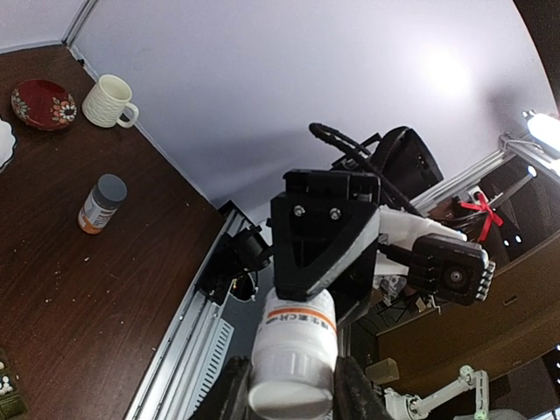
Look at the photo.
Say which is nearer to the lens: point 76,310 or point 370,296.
point 370,296
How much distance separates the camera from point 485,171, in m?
0.647
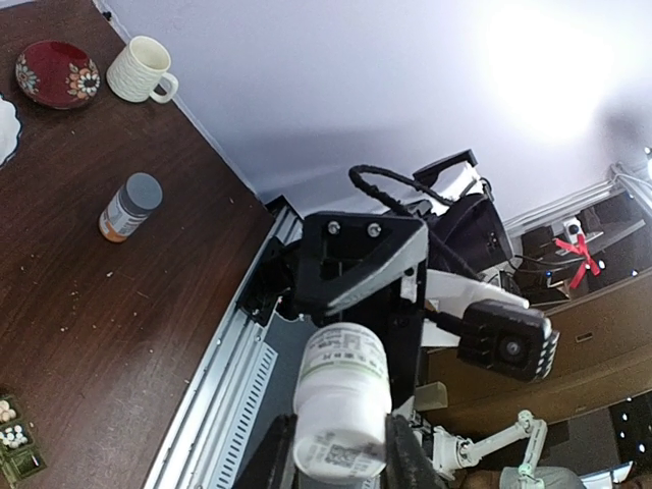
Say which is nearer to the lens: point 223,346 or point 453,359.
point 223,346
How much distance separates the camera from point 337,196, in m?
0.755
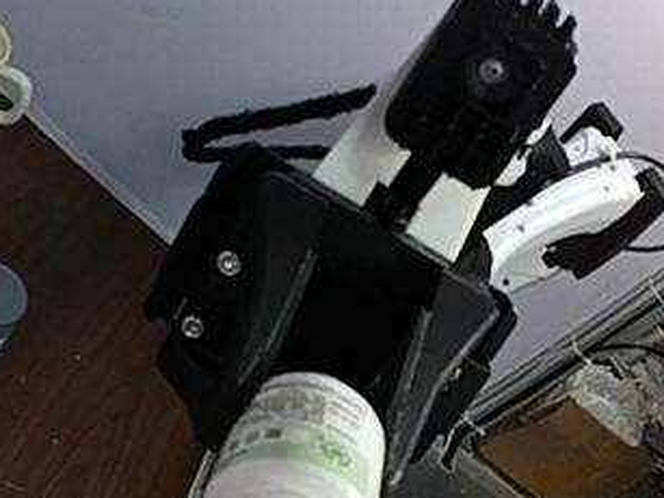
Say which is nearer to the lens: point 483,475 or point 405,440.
point 405,440
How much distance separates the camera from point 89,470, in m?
0.548
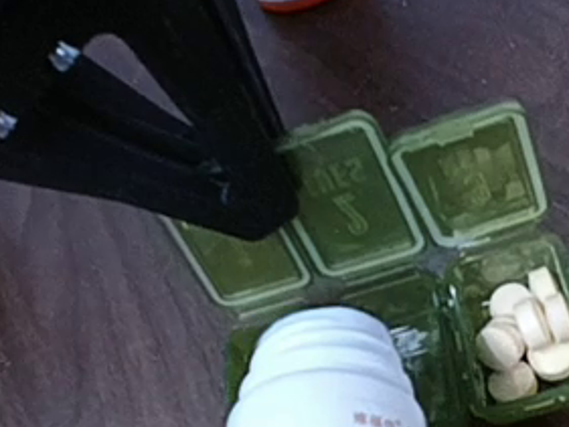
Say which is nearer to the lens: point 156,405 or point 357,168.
point 357,168
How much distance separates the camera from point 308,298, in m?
0.167
